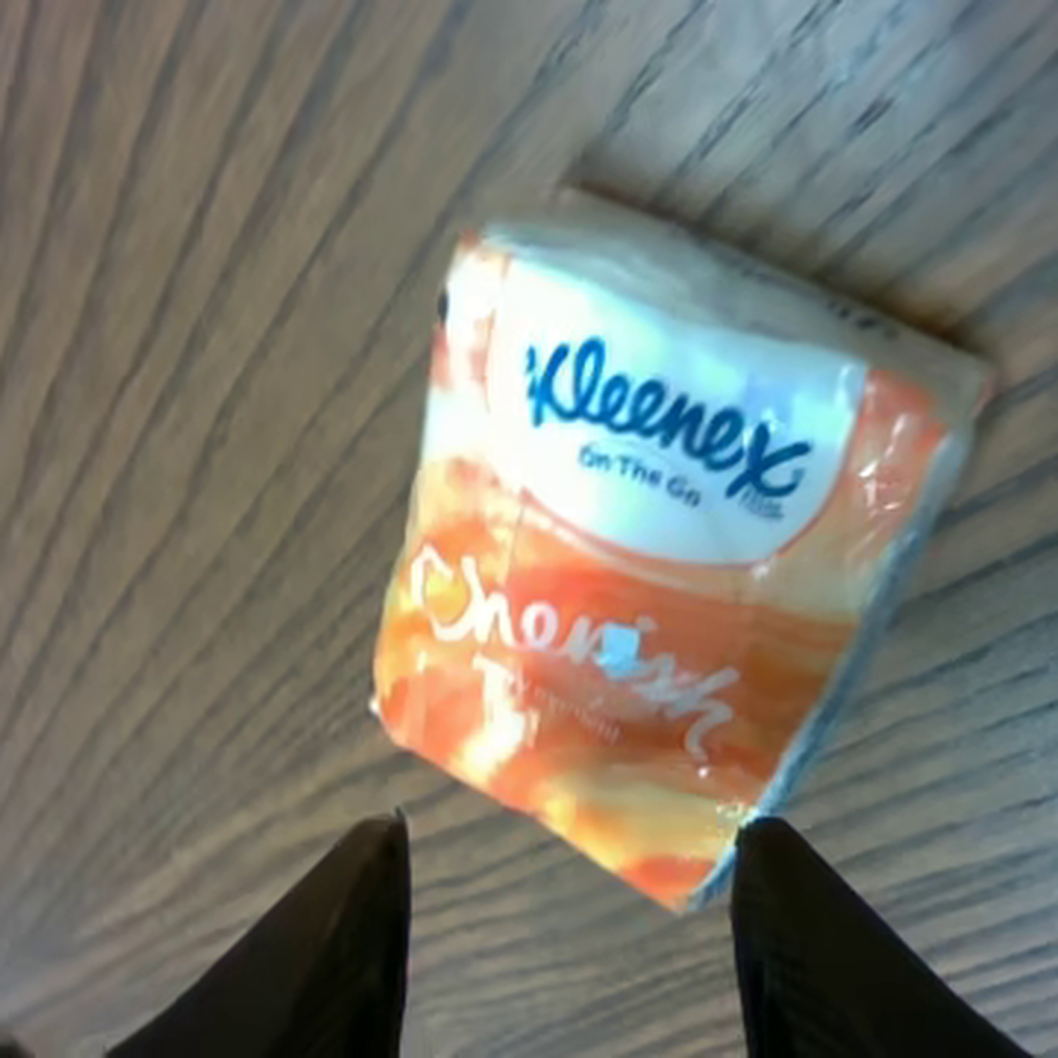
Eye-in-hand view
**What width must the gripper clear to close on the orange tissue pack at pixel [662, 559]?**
~5.2 centimeters

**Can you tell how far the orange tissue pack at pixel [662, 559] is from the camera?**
~9.8 centimeters

